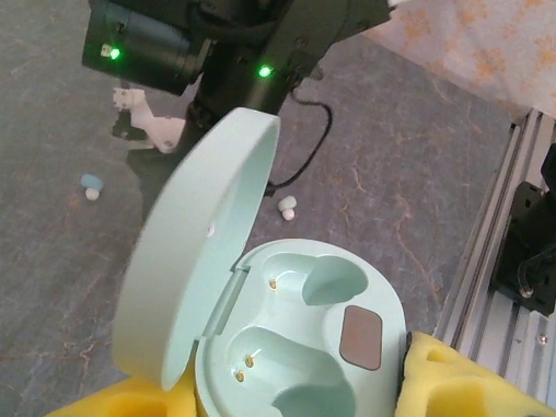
**Question:** Between the surface at (317, 347) and the surface at (451, 223), which is further from where the shot was taken?
**Answer:** surface at (451, 223)

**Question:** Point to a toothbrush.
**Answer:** not in frame

**Question:** Quick sanity check: the surface at (39, 332) more than 0.7m out from the camera? Answer yes or no.
**Answer:** no

**Question:** Where in the image can you see the mint charging case?
**Answer:** (304, 356)

